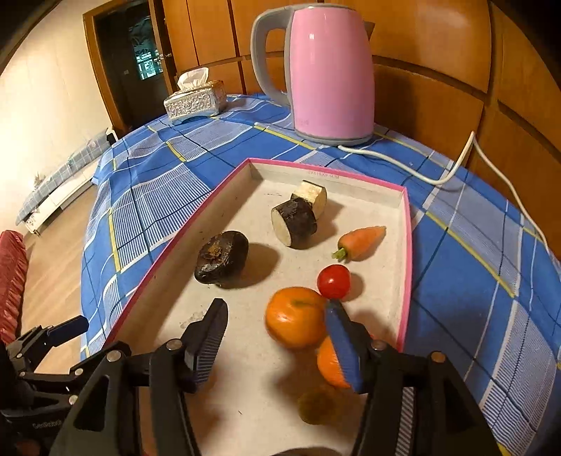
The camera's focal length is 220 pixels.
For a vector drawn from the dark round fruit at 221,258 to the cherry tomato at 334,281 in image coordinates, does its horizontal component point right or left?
Right.
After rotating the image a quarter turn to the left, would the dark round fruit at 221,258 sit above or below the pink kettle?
Below.
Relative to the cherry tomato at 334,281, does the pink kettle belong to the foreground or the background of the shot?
The background.
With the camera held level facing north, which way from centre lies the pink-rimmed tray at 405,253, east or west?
East.
